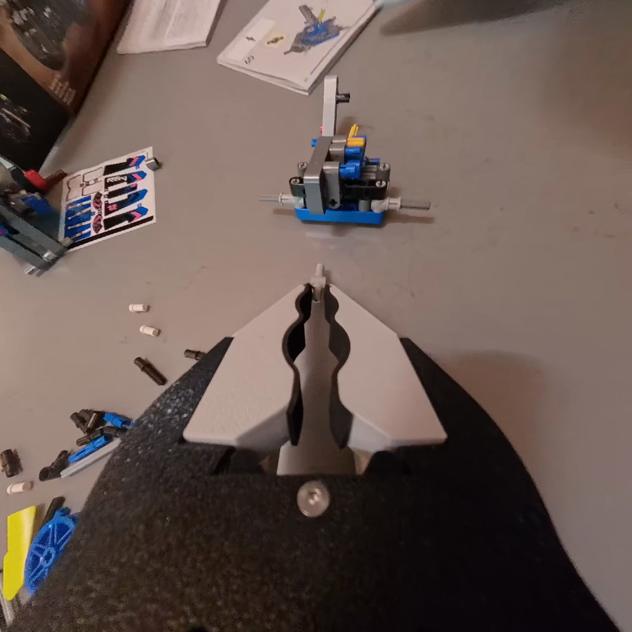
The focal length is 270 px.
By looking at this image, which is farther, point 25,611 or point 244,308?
point 244,308

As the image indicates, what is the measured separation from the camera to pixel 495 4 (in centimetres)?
20.1

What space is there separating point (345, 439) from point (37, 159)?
0.342 meters

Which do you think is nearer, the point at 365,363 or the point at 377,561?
the point at 377,561

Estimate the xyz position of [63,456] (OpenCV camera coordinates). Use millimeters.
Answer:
(-145, 81, 152)

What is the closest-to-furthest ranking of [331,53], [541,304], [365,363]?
[365,363] → [541,304] → [331,53]

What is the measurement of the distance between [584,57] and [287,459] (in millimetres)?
312

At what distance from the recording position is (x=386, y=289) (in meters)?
0.154

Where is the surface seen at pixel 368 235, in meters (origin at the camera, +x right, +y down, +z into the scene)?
(0.033, -0.050, 0.166)

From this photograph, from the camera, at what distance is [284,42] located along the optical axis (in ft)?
0.747

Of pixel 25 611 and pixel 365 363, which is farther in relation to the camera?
pixel 365 363

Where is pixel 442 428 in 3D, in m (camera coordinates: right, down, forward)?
(0.032, 0.028, 0.067)

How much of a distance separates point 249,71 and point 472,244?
23.6 centimetres

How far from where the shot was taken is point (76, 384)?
0.171 meters

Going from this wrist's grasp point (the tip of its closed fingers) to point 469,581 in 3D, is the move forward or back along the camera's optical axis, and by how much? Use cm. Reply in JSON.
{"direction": "back", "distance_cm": 11.2}

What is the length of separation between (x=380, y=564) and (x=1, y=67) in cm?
37.3

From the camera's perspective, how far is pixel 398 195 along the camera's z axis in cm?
17.0

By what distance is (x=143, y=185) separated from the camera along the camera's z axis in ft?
0.696

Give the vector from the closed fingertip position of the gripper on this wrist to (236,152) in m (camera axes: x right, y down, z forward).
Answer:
(-0.061, -0.112, 0.052)

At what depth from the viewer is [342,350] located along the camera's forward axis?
98 millimetres

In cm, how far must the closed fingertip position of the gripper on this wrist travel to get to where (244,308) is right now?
4.8

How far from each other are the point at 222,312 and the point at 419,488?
145 millimetres

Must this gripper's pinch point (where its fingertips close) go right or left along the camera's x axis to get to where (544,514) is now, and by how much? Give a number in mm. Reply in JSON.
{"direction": "right", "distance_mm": 44}

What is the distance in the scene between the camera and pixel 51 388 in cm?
17.3

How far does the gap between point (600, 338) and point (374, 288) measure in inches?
4.33

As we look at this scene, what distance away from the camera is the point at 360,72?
0.206 meters

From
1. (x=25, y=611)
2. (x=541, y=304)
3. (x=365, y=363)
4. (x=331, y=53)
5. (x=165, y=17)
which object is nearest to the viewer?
(x=25, y=611)
